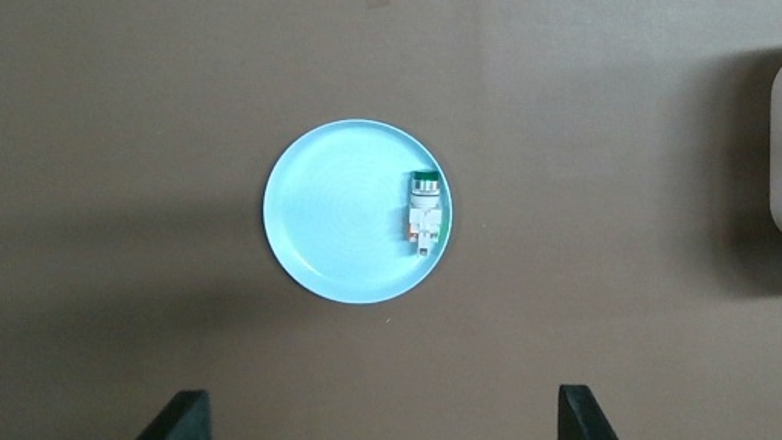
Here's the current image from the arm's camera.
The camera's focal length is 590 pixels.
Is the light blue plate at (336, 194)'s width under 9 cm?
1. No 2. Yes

1

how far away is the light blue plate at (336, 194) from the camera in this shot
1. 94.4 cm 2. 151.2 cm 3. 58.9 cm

3

